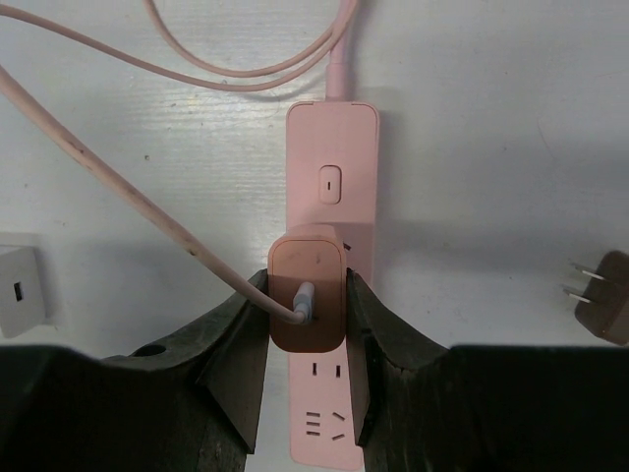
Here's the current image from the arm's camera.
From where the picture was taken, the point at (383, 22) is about 187 millimetres away.
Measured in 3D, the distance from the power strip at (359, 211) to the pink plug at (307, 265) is 59 millimetres.
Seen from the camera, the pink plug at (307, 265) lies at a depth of 133 millimetres.
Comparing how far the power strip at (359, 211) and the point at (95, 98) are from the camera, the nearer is the power strip at (359, 211).
